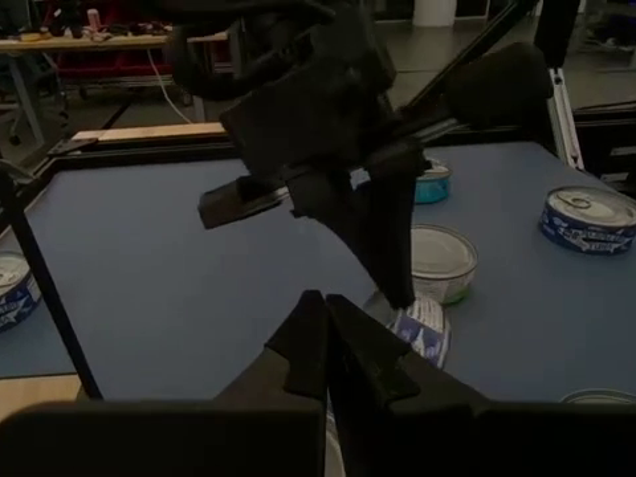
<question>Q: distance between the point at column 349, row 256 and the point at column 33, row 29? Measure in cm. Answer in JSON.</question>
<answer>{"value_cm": 324.0}</answer>
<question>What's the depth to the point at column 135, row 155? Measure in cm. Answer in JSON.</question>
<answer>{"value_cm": 63.2}</answer>
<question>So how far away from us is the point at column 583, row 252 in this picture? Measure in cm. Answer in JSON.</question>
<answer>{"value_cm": 43.3}</answer>
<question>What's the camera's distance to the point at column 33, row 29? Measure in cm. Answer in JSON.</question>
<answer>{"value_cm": 267.5}</answer>
